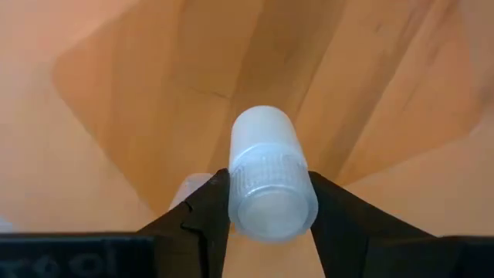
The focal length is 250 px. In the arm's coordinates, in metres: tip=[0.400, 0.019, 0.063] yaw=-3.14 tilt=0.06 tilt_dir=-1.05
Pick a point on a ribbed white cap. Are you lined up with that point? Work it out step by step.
Ribbed white cap: pixel (268, 185)
Where the gripper would land: (271, 184)
Gap right in the picture ≈ -0.002 m
Gap up in the picture ≈ 0.009 m
Picture right, in the arm's axes = (cos(yaw), sin(yaw)) = (cos(-3.14), sin(-3.14)) = (-1.000, -0.002)
Picture up, in the arm's axes = (-sin(yaw), cos(yaw)) = (0.002, -1.000)
Move = gap right × picture right + gap up × picture up = -0.002 × (-1.000, -0.002) + 0.009 × (0.002, -1.000) = (0.002, -0.009) m
Target = tip + move = (0.400, 0.019) + (0.002, -0.009) = (0.402, 0.010) m
Distance to move = √(0.002² + (-0.009)²) = 0.009 m
Lined up (within 0.02 m)? 0.009 < 0.02, so yes
